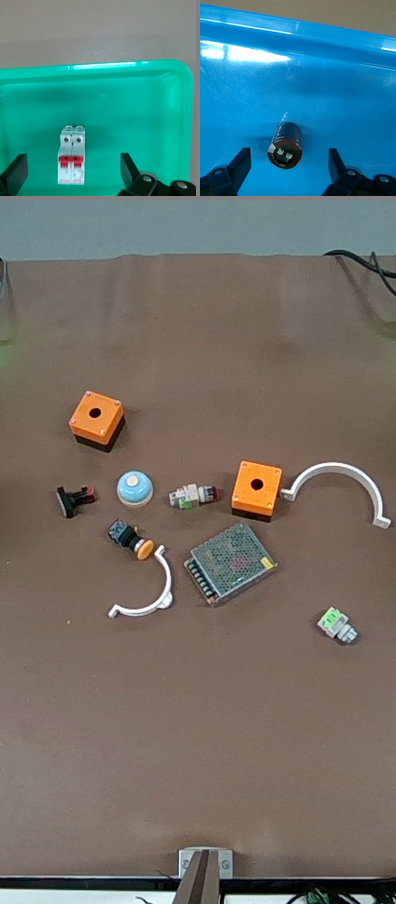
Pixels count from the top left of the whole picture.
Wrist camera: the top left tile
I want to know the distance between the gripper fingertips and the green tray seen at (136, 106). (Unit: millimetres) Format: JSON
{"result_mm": 144}
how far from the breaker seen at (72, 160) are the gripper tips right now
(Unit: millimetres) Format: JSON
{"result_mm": 42}
